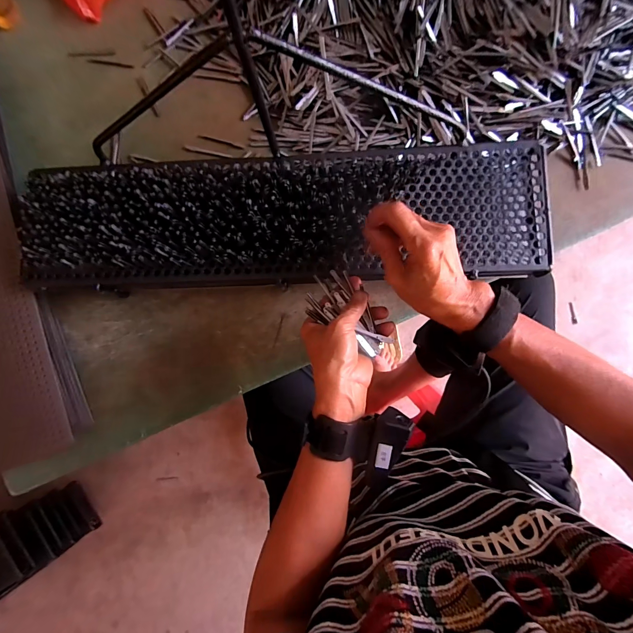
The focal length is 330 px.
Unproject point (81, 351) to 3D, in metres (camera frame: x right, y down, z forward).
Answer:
(-0.320, 0.048, 0.451)

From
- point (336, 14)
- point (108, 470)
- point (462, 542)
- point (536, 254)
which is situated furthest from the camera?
point (108, 470)

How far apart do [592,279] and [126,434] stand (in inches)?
47.93

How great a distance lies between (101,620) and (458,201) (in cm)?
140.4

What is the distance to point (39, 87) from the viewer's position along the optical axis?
0.489 metres

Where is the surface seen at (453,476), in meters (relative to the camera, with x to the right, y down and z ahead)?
(0.158, 0.184, 0.380)

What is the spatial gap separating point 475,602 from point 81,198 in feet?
1.708

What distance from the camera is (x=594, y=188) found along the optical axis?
1.429ft

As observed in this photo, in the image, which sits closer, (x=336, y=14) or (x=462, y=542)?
(x=462, y=542)

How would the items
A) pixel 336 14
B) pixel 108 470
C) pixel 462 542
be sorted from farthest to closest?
pixel 108 470 → pixel 336 14 → pixel 462 542

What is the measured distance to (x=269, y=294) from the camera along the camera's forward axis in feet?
1.453

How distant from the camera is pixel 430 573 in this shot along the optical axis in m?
0.234

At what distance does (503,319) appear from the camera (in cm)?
29.4

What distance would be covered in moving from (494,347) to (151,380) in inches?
15.87

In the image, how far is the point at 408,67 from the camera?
40.8 cm

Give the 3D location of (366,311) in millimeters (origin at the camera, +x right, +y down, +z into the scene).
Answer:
(53, -5, 352)

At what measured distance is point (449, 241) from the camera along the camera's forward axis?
274 mm

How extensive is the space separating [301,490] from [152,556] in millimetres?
986

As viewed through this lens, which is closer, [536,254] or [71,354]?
[536,254]

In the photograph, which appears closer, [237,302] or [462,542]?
[462,542]

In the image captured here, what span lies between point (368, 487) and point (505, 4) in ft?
1.872

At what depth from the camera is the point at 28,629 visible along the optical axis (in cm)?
96.8

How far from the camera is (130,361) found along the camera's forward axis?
0.440m
